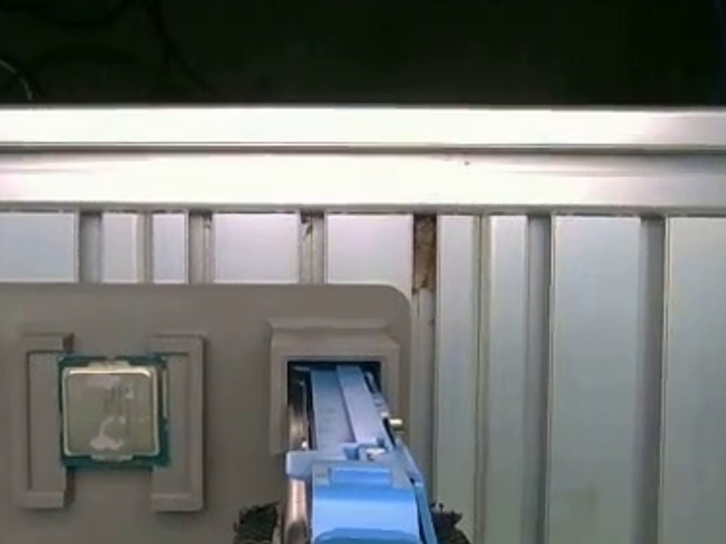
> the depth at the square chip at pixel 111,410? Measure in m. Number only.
0.255
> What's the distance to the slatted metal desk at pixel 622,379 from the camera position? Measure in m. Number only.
0.269
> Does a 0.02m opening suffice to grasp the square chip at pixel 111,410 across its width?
No.
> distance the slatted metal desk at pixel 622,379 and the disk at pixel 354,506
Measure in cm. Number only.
17.9
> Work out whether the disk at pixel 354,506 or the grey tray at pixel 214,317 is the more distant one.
grey tray
